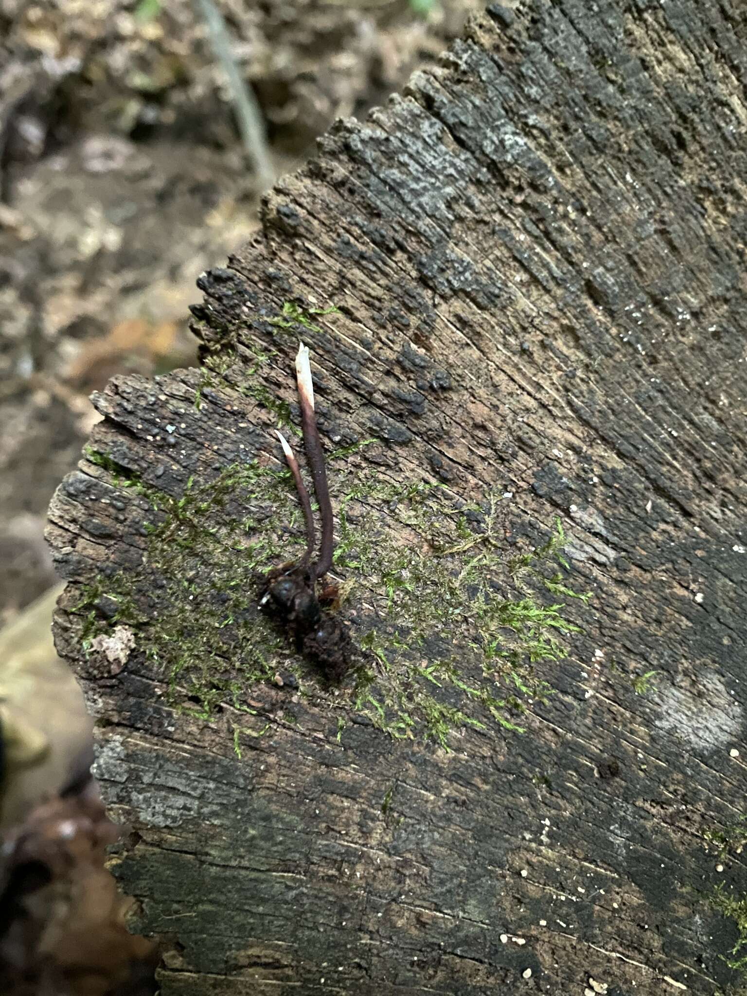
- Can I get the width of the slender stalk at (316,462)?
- 0.004 m
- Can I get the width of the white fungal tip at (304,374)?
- 0.003 m
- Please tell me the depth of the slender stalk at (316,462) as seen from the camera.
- 0.162 m
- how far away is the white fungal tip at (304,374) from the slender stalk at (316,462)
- 0.020 m
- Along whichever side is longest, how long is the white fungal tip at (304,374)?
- 0.014 m
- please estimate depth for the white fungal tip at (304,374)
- 0.163 m
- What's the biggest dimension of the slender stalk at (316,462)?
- 0.050 m
